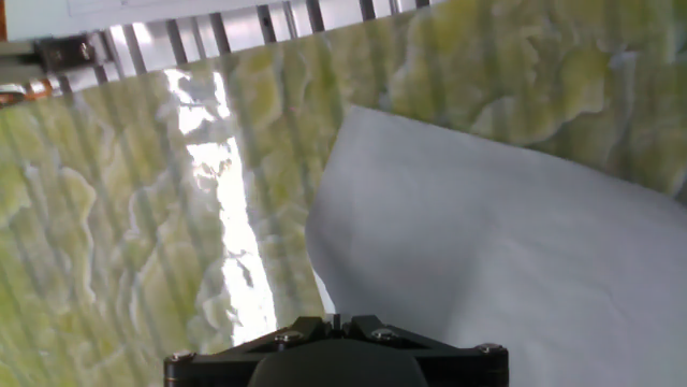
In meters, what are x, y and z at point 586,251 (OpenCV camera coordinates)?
(0.173, 0.045, 0.352)

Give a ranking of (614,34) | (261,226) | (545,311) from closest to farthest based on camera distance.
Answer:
(614,34)
(545,311)
(261,226)

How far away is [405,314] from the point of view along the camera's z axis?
373 mm

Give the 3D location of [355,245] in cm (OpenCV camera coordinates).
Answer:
(0.7, 4.5, 38.2)

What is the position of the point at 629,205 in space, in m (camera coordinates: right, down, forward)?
(0.198, 0.012, 0.341)

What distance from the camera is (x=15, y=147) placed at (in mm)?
456

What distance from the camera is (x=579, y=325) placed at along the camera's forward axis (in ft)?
1.118

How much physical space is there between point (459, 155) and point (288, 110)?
0.455 feet

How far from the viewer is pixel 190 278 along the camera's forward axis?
456 mm

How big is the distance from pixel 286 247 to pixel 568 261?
22.4 cm

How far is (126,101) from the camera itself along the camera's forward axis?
16.35 inches

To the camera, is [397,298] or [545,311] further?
[397,298]

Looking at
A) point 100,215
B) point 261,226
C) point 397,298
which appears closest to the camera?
point 397,298

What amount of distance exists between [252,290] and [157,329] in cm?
11.8

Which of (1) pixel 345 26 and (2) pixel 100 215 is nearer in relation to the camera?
(1) pixel 345 26

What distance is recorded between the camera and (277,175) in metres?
0.405

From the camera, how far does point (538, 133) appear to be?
0.349m

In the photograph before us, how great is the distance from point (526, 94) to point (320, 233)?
0.615 feet

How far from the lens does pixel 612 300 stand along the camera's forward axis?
1.103 feet

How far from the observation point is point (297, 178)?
401 millimetres

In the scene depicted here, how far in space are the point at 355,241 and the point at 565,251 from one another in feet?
0.503
